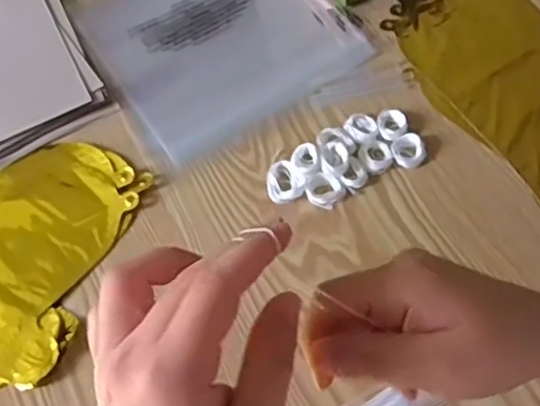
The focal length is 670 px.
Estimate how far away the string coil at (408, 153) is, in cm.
53.0
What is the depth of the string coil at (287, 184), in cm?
52.6
